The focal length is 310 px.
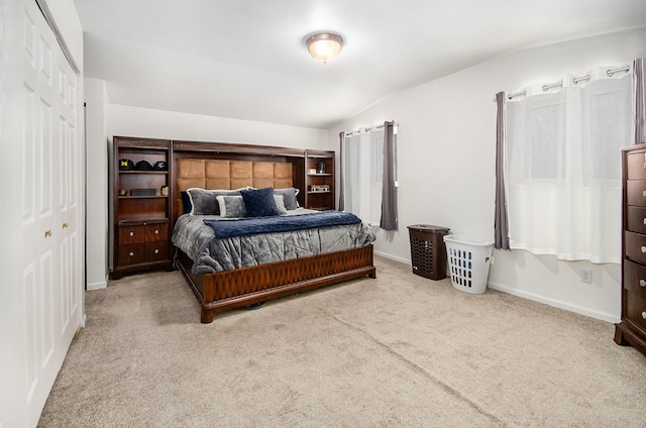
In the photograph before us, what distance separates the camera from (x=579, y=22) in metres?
2.42

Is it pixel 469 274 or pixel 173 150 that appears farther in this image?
pixel 173 150

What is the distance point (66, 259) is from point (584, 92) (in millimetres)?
4117

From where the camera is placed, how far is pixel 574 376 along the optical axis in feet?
5.87

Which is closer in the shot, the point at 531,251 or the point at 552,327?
the point at 552,327

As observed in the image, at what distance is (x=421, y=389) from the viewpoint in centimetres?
169

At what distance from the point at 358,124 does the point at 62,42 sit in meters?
3.99

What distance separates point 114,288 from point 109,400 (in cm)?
214

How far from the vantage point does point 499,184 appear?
3125 mm

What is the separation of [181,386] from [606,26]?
396 centimetres

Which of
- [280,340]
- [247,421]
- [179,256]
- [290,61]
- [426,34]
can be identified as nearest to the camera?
[247,421]

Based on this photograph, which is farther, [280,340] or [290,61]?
[290,61]

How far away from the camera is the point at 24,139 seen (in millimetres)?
1308

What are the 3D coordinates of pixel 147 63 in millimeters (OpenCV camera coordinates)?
(-1851, -1595, 3236)

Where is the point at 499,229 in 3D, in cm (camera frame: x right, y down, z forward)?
(181, 16, 314)

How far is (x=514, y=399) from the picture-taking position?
1.60m

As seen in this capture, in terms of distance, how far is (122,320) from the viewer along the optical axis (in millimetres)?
2568

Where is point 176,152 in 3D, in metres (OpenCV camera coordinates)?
(-2.16, -0.90, 4.50)

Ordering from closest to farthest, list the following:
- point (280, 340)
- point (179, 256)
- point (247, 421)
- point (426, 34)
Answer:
point (247, 421), point (280, 340), point (426, 34), point (179, 256)

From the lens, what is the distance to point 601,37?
8.25ft

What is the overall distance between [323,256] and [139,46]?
2.76 metres

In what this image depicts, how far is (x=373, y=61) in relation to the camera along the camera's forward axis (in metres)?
3.38

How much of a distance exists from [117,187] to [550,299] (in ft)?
16.1
